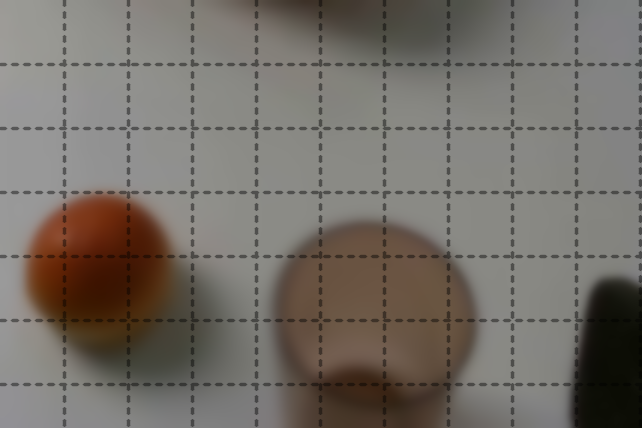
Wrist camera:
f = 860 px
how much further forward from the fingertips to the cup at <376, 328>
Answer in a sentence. Projected onto the approach axis, the distance from the fingertips to the cup at <376, 328> comes to 193 millimeters.
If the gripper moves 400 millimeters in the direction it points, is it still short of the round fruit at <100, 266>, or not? no
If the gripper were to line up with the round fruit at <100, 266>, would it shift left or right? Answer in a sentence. In this image, the round fruit at <100, 266> sits on the gripper's left.
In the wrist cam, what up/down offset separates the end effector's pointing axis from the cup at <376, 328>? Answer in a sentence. In the wrist view, the vertical jog that puts the tool tip in line with the cup at <376, 328> is 153 millimeters down.
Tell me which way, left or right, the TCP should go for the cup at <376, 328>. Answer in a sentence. In the photo, the cup at <376, 328> is found to the right of the gripper.
